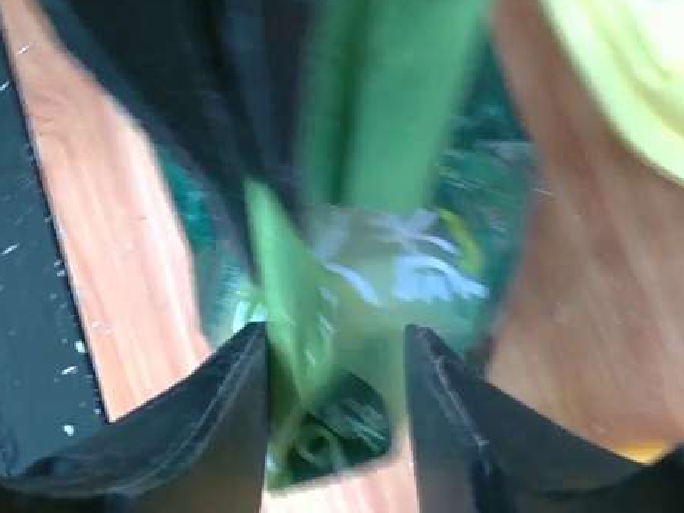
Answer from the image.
Given the point at (x=517, y=439) and the point at (x=371, y=194), the farther one from the lens is the point at (x=371, y=194).
Taking depth into account, the point at (x=644, y=202) and the point at (x=331, y=420) are 21.4 cm apart.
The distance from the camera to the point at (x=537, y=242) is 31.2 cm.
Judging by eye, the point at (x=633, y=253) is 30.3 cm from the camera.
